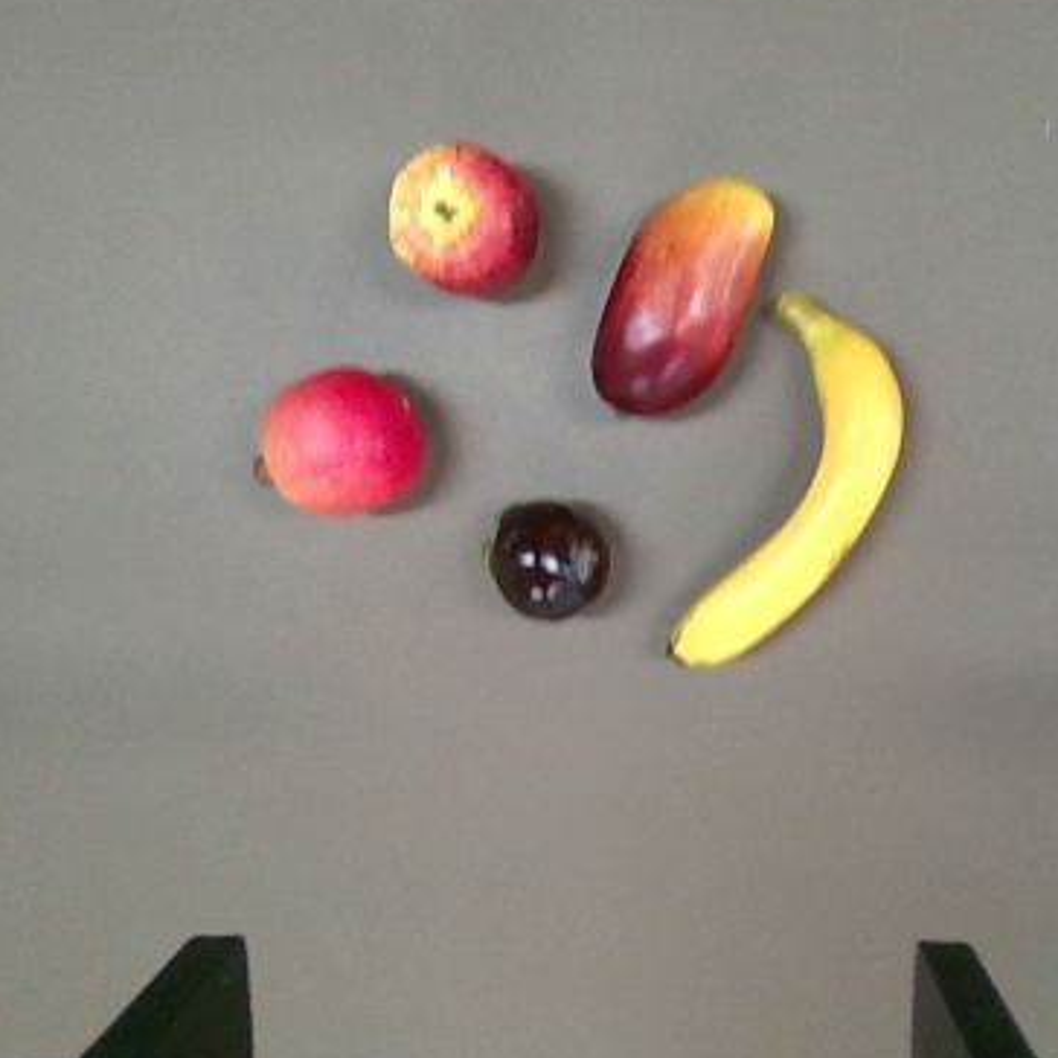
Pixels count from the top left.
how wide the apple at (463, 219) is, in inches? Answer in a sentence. Edge to edge, the apple at (463, 219) spans 2.8 in.
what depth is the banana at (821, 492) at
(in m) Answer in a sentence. The z-distance from the camera to the banana at (821, 492) is 0.538 m.
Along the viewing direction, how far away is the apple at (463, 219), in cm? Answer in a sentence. Measured from the camera, the apple at (463, 219) is 52.2 cm away.
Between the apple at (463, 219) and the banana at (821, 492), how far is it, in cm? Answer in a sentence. Measured in 3D, the distance from the banana at (821, 492) to the apple at (463, 219) is 21.0 cm.
